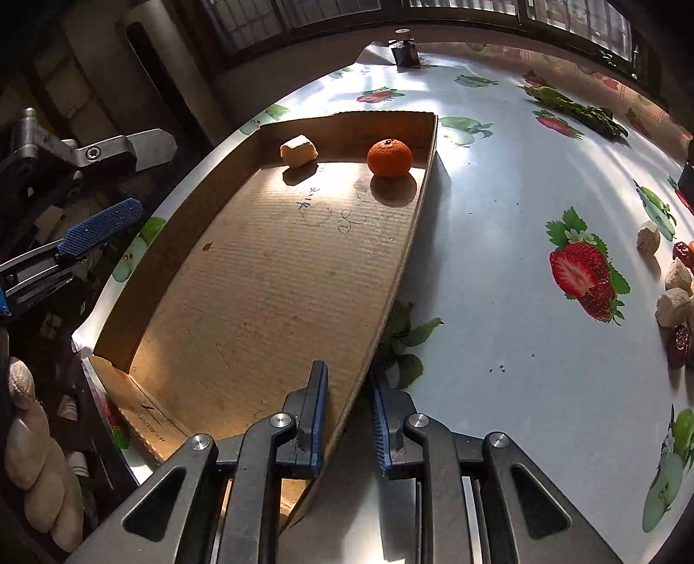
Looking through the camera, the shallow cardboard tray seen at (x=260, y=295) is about 17 centimeters away.
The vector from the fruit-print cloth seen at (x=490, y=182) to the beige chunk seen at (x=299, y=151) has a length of 17 centimeters.
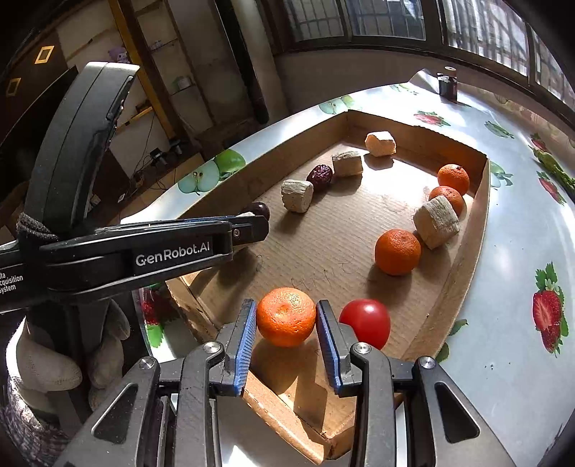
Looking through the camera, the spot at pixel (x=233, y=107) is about 157 centimeters away.
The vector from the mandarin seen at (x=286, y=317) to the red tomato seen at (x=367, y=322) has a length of 4 centimeters.
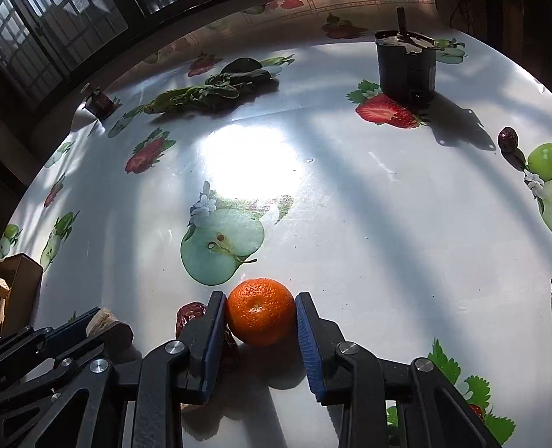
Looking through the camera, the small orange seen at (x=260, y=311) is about 10 centimeters away.
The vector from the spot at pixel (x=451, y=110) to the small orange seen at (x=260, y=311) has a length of 23 centimeters.
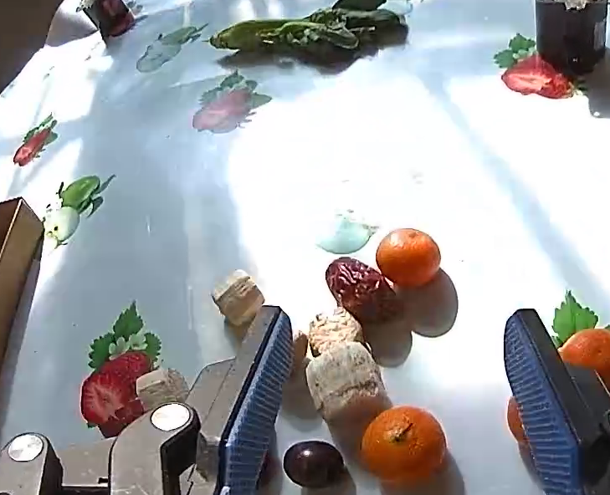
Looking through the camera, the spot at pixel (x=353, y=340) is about 25 centimeters away.
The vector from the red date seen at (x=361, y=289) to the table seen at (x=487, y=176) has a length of 11 centimeters.
